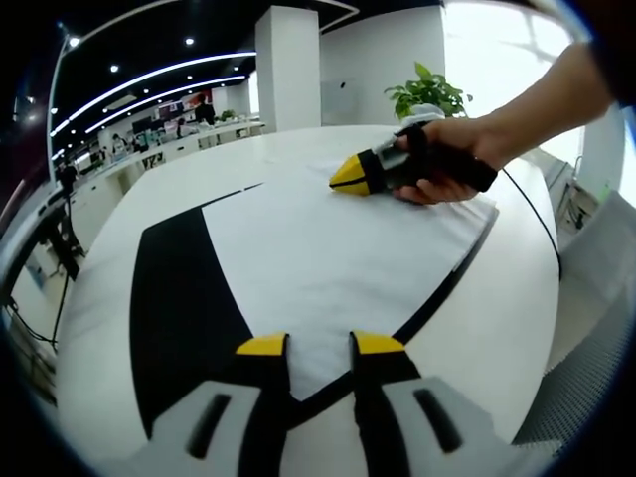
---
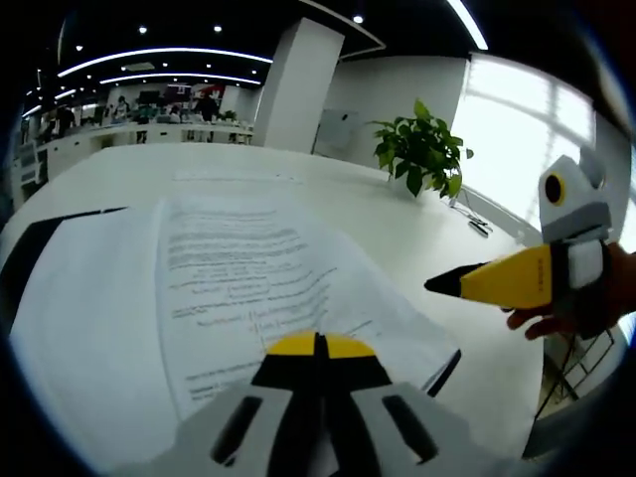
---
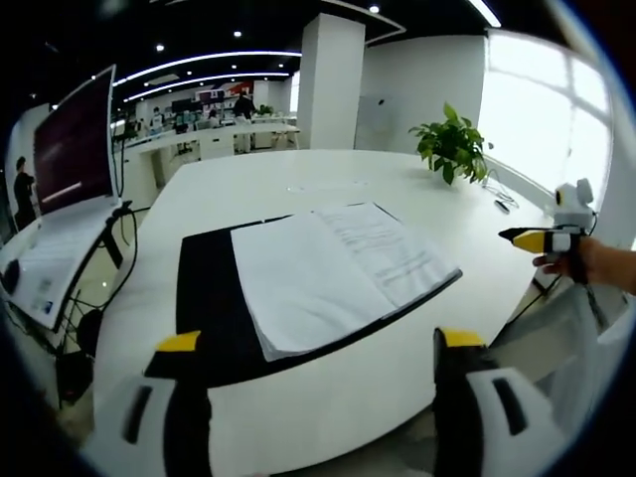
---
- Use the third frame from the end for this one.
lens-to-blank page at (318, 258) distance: 18 cm.
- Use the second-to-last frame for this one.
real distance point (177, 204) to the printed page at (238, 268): 14 cm.
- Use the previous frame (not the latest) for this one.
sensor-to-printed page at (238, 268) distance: 15 cm.
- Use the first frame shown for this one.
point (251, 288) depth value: 16 cm.
